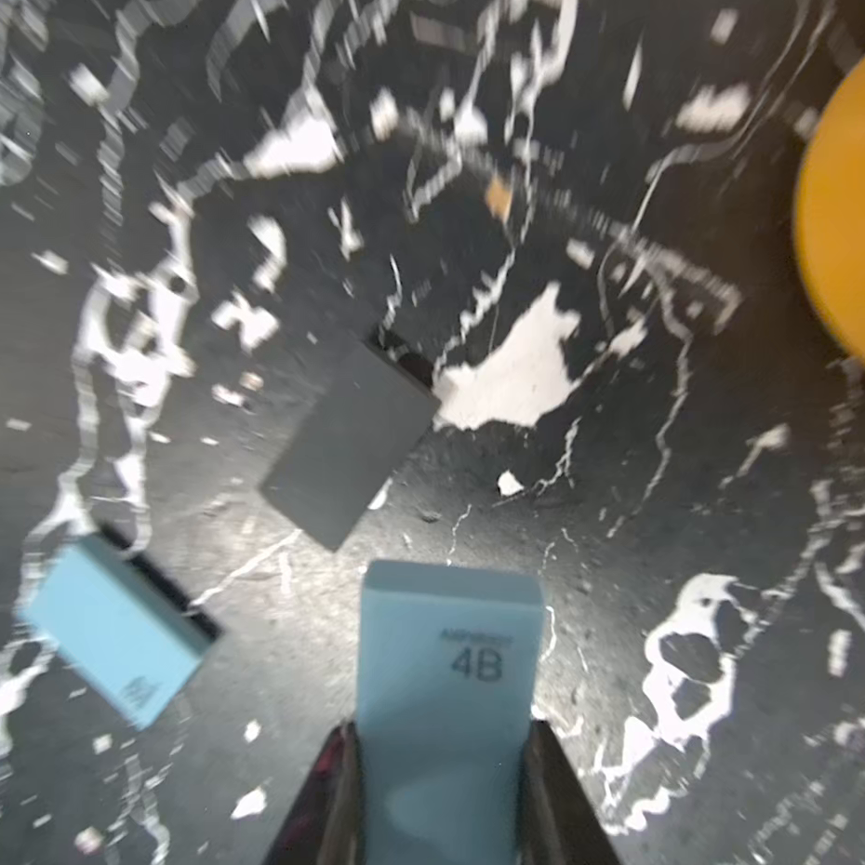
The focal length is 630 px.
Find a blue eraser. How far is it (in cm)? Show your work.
Pixel: (449, 624)
Opposite edges: (357, 718), (527, 735)
Size in pixels = sqrt((527 - 357)**2 + (735 - 718)**2) = 171 px
Physical size ~ 2.2 cm
Depth = focal length * physical size / size in pixels = 630 * 2.2 / 171 = 8.1 cm
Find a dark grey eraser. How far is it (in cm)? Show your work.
Pixel: (356, 433)
Opposite edges: (291, 520), (404, 370)
Size in pixels = sqrt((404 - 291)**2 + (520 - 370)**2) = 188 px
Physical size ~ 4.5 cm
Depth = focal length * physical size / size in pixels = 630 * 4.5 / 188 = 15.1 cm
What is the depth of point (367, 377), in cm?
14.9
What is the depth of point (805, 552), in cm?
15.4
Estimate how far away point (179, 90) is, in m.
0.155
